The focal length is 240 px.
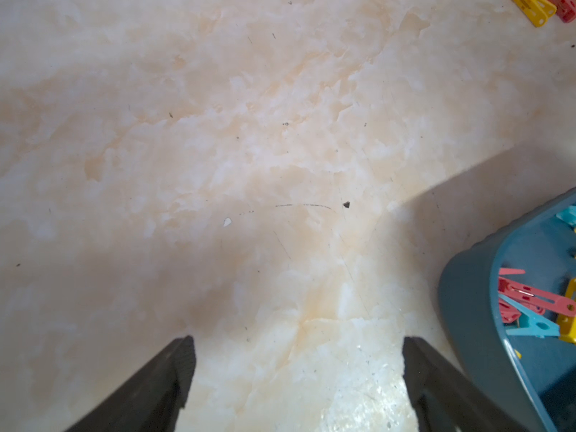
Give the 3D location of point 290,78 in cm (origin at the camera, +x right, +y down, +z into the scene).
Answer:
(0.2, -12.2, 22.8)

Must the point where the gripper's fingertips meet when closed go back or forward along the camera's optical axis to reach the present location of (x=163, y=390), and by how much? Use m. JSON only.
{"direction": "back", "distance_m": 0.018}

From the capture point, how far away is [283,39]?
0.237 m

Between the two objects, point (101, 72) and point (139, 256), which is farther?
point (101, 72)

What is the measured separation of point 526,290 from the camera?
19.3 centimetres

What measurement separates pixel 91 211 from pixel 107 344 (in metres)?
0.088

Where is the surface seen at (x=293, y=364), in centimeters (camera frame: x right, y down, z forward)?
(0.4, 9.8, 17.2)

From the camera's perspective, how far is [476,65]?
0.263 m

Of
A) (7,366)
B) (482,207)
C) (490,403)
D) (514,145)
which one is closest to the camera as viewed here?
(490,403)

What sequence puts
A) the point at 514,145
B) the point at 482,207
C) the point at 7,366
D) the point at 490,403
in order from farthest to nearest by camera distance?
the point at 514,145 → the point at 482,207 → the point at 7,366 → the point at 490,403

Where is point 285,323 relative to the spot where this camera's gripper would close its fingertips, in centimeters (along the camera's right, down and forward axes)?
(-0.4, 2.4, 8.2)

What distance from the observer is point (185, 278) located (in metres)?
0.177

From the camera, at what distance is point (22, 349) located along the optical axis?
15.6 centimetres

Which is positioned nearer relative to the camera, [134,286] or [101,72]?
[134,286]

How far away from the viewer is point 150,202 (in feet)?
0.610

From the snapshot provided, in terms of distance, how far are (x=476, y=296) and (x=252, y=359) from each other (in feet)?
0.494

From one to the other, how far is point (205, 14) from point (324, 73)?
0.127 metres

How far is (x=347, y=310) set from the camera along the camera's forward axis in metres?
0.185

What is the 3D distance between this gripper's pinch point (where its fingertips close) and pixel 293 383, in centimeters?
9.5

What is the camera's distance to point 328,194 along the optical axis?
0.205 meters

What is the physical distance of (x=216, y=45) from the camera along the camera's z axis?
22.6cm

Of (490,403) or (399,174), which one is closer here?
(490,403)

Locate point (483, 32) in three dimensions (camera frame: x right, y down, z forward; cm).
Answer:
(23.0, -20.3, 27.7)

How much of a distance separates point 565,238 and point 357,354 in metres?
0.229

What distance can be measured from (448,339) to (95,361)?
252 millimetres

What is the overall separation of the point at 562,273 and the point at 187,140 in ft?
1.145

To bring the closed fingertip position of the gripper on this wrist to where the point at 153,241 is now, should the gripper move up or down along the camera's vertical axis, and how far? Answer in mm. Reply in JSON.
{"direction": "up", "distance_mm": 32}
